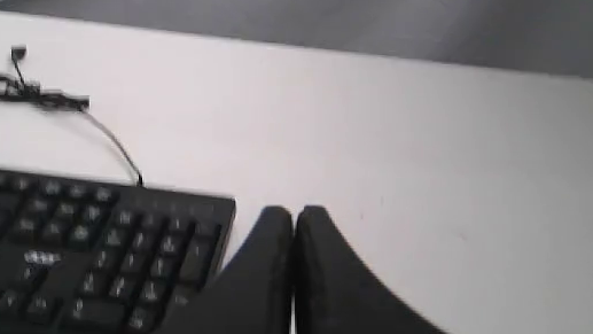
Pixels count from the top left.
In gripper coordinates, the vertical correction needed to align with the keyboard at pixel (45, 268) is 0.14 m down.
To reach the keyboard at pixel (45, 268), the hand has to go left.
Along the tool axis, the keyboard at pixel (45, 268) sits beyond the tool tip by 0.21 m.
